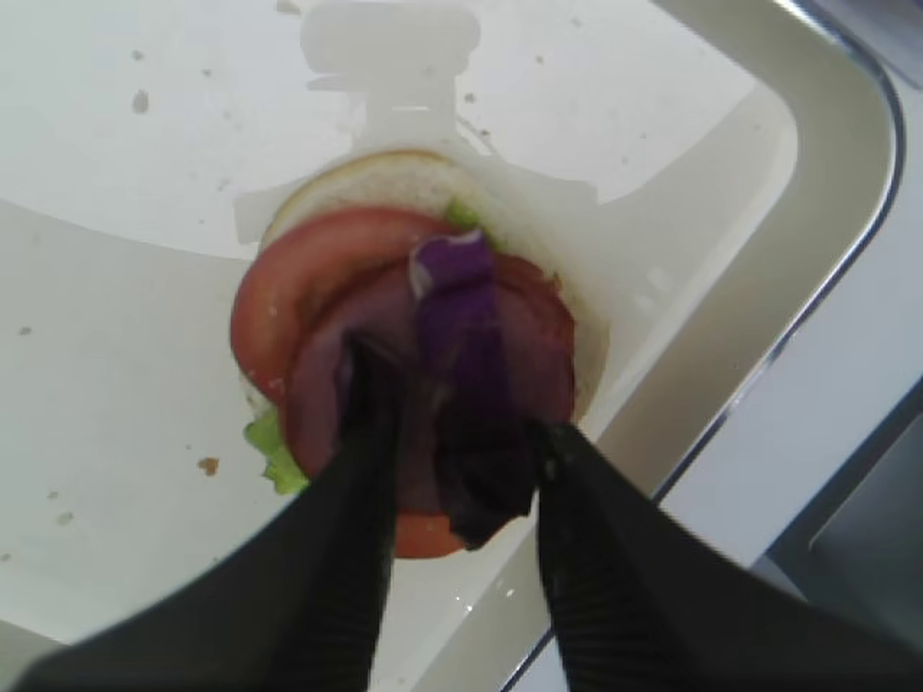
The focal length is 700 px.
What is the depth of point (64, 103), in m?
0.157
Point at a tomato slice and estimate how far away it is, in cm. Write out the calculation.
Location: (299, 273)
Edges: (238, 359), (393, 209)
Size in pixels = √((393 − 238)² + (359 − 209)²) = 216 px
True size ≈ 4.7 cm
Depth = focal length × true size ÷ size in pixels = 700 × 4.7 ÷ 216 = 15.2 cm
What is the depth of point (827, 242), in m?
0.163
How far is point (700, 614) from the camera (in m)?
0.064
